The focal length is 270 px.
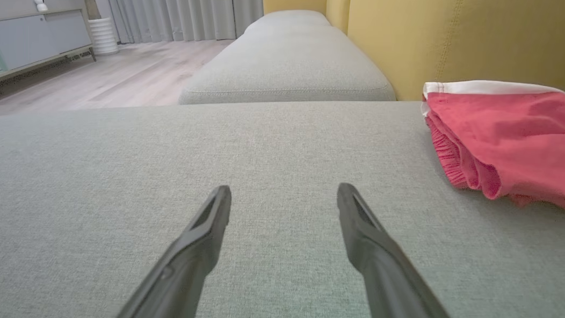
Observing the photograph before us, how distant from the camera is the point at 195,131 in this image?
339 millimetres

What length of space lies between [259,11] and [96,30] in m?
1.922

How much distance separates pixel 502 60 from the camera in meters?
0.510

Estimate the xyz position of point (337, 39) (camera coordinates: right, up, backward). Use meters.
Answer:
(0.215, 0.471, -1.066)

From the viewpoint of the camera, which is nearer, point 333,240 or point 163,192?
point 333,240

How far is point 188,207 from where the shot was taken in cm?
22.3

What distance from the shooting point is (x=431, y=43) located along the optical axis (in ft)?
1.830

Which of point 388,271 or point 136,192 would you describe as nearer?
point 388,271

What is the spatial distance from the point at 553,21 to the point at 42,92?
272.7 centimetres

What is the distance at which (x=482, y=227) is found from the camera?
0.201 meters

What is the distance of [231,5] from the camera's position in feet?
11.477

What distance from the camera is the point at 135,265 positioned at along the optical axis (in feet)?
0.594

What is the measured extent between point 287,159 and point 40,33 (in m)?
2.920

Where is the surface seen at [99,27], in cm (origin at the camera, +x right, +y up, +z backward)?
(-202.5, 145.7, -291.8)

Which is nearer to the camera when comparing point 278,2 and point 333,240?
point 333,240

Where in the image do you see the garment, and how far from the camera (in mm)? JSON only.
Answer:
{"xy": [521, 134], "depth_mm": 232}

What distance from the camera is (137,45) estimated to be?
355.8 centimetres

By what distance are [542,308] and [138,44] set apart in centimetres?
440.7
